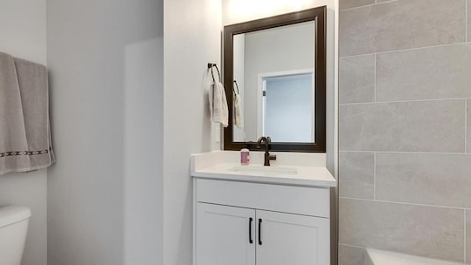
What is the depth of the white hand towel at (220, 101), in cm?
165.2
